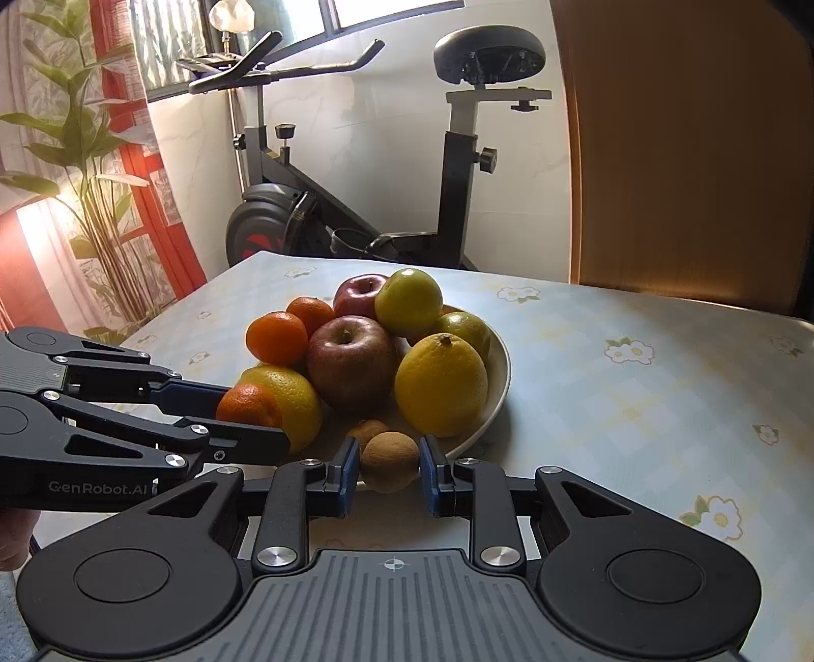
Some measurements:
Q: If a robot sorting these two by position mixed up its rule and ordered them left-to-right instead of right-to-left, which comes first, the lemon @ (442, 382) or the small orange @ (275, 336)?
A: the small orange
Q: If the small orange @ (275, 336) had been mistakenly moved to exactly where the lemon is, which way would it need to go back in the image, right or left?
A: left
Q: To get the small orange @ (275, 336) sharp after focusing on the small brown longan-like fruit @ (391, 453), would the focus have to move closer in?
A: no
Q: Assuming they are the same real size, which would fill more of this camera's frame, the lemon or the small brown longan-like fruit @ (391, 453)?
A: the small brown longan-like fruit
